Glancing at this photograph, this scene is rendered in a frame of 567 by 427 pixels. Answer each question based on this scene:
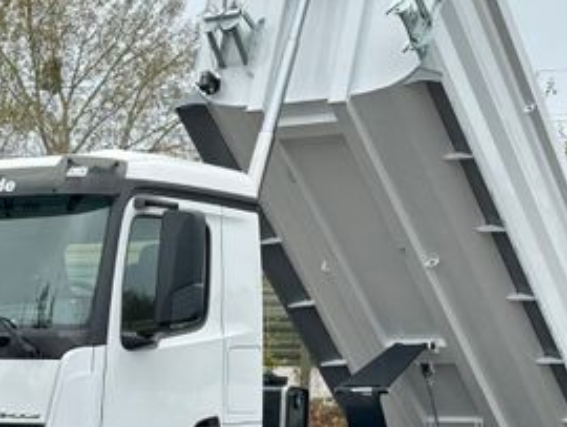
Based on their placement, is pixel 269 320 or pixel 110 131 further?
pixel 110 131

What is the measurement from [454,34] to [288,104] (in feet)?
3.63

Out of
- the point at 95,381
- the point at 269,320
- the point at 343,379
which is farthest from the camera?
the point at 343,379

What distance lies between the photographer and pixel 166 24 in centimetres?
2658

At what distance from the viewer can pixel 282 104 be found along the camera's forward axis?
952 centimetres

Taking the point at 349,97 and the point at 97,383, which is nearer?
the point at 97,383

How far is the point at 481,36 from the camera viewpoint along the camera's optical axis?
9.89m

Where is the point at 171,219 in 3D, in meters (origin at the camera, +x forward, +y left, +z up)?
(7.51, 0.55, -0.03)

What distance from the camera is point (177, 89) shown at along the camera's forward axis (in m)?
26.2

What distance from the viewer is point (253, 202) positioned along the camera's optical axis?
28.5 feet

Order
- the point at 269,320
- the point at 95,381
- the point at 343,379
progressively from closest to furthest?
the point at 95,381, the point at 269,320, the point at 343,379

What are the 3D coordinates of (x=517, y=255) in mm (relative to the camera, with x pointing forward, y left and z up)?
(9963, -1500, -271)

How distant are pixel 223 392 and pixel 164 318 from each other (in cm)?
82

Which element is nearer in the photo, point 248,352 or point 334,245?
point 248,352

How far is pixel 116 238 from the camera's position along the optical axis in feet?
24.6

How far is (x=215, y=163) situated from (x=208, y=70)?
1.93 ft

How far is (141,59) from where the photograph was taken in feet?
85.6

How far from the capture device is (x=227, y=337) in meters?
8.17

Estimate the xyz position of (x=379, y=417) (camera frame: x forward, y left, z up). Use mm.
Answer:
(10389, -644, -1374)

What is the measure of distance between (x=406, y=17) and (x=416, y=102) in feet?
1.86

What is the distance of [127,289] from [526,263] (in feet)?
11.4

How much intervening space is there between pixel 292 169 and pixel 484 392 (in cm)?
217

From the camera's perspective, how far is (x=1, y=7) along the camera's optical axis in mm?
25815
